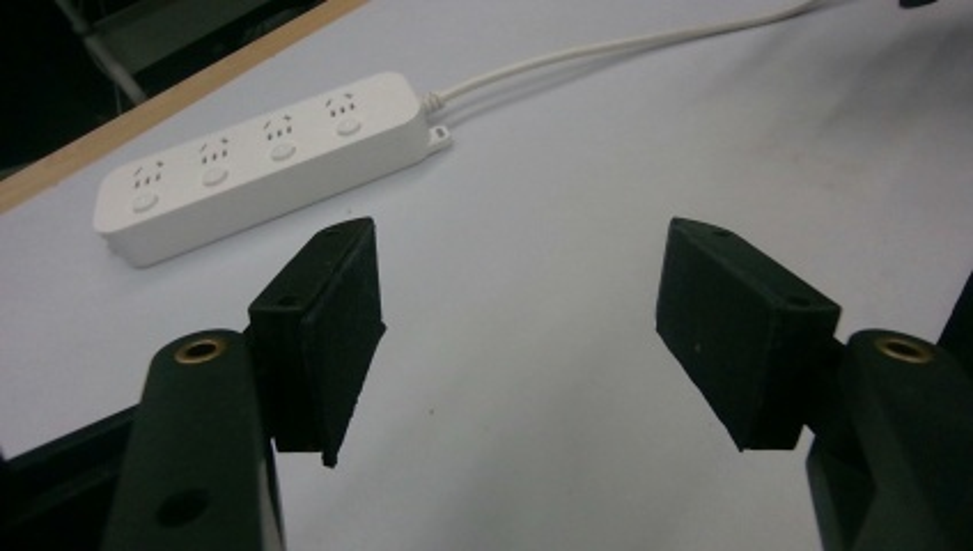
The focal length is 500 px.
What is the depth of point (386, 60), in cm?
41.5
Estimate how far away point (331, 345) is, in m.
0.084
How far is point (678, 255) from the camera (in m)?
0.103
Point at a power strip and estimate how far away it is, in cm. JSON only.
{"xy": [260, 161], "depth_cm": 29.9}
